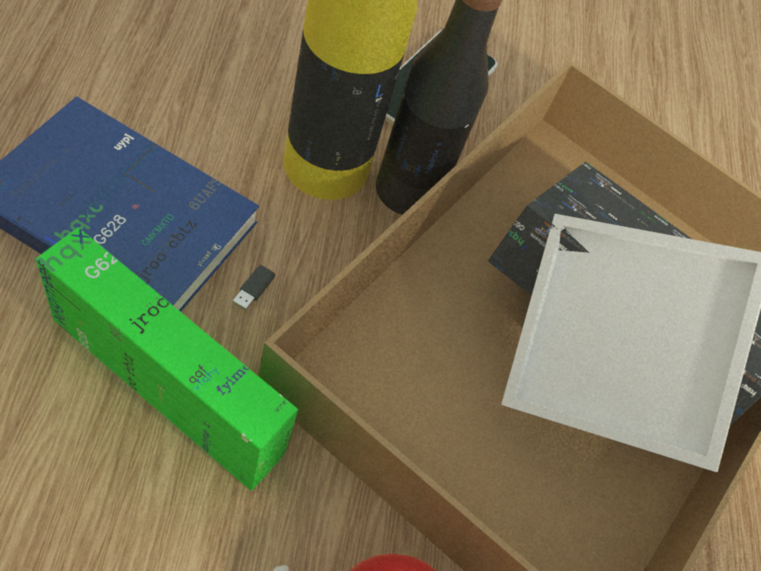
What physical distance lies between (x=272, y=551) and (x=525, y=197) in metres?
0.384

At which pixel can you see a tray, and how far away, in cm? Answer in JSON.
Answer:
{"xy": [638, 338], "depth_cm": 55.7}

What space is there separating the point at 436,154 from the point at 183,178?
0.665ft

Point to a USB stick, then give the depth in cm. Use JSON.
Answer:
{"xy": [254, 287], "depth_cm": 64.3}

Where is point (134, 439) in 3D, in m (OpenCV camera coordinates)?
(-0.170, 0.107, 0.572)

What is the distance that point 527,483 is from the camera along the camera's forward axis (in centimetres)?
61.0

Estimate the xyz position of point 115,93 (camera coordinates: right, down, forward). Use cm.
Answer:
(-23.1, -16.7, 72.2)

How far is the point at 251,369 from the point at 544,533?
24.4 centimetres

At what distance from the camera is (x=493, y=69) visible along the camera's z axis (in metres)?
0.822

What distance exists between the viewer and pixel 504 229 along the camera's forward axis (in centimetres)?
72.7

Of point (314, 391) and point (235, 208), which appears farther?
point (235, 208)

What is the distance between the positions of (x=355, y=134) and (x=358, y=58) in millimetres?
80

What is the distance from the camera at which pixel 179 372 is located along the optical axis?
51.3 centimetres

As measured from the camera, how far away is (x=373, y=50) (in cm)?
56.6

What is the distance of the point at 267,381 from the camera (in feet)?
1.922

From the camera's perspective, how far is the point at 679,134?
32.95 inches

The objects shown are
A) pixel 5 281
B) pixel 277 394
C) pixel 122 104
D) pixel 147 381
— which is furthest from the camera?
pixel 122 104

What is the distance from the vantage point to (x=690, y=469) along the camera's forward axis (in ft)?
2.106

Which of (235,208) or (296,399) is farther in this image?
(235,208)
